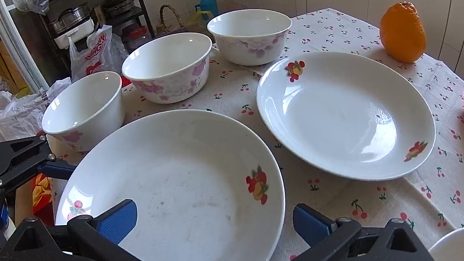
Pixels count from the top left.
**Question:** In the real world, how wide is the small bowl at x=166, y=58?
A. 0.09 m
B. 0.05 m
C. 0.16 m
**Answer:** A.

